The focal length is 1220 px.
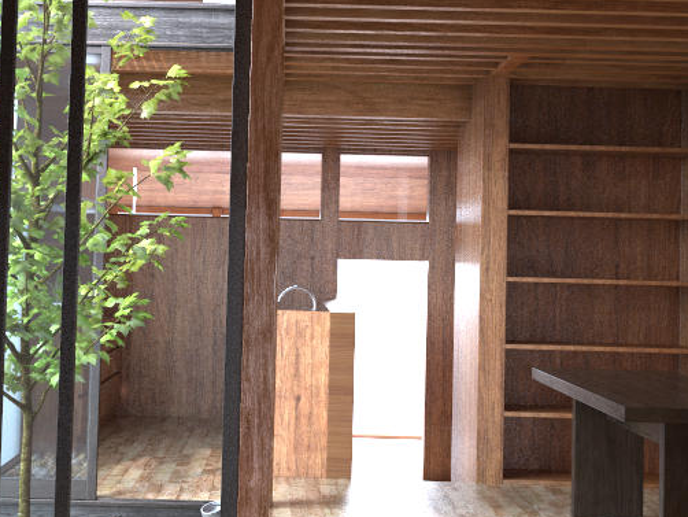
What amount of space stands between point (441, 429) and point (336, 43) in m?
4.30

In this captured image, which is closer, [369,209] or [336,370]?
[336,370]

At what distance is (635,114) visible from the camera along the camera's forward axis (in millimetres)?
7384

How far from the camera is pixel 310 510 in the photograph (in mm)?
6006

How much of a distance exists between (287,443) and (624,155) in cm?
260

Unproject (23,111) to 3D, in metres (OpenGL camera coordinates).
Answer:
(-1.08, 0.49, -4.01)

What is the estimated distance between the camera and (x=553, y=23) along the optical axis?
5.39 m

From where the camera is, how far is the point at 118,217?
9.33 metres

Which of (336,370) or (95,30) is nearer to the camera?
(95,30)

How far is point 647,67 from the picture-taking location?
6.67m

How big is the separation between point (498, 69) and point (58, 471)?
143 inches

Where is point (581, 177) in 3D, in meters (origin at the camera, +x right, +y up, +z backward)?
(1.42, 0.49, -7.36)

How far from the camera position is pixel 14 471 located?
4009 millimetres

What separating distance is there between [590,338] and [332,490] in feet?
6.19

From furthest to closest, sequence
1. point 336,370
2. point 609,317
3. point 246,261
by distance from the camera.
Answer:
1. point 609,317
2. point 336,370
3. point 246,261

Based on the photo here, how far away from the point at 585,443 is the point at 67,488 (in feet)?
9.64

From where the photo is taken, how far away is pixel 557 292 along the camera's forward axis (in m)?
7.35

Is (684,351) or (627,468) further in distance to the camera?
(684,351)

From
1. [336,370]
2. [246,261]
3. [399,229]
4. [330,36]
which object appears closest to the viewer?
[246,261]

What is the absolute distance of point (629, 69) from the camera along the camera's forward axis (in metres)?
6.66

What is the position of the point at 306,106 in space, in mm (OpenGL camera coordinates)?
(-230, 923, -7337)

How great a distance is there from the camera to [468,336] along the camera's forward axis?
7.32 m

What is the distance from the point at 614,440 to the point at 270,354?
2677mm
